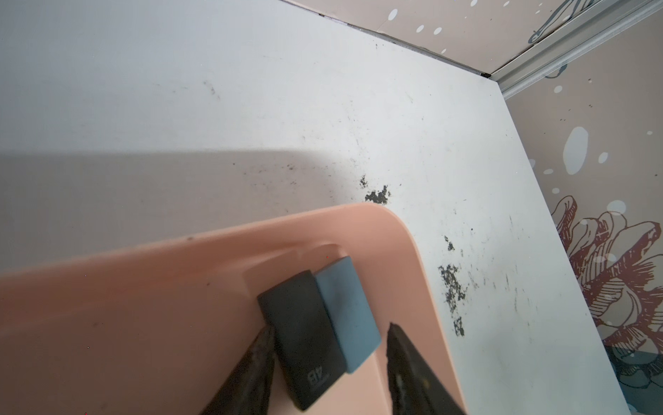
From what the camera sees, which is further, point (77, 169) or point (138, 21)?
point (138, 21)

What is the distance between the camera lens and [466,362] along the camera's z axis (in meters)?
0.170

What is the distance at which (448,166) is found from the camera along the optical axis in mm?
226

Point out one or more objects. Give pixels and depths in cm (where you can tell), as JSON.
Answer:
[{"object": "black eraser", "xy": [303, 332], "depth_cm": 10.1}, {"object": "blue eraser", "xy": [346, 305], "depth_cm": 11.5}, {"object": "box", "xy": [414, 251]}]

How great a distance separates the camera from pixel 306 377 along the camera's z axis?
0.319ft

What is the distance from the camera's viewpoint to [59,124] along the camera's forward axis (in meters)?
0.085

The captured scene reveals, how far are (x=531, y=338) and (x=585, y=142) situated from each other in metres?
0.308

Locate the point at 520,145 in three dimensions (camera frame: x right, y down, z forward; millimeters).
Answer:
(281, -86, 354)

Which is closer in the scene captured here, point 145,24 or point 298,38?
point 145,24

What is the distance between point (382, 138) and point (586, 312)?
37.4cm

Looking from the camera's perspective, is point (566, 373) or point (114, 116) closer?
point (114, 116)

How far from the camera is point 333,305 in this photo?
0.367 ft

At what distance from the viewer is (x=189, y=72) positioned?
0.116 m

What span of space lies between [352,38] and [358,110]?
0.222ft

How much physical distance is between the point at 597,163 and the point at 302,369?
0.486 meters

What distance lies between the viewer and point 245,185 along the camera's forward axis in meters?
0.117

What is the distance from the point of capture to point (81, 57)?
94 millimetres

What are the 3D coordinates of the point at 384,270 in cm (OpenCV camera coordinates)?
(2.7, 3.0, 12.1)
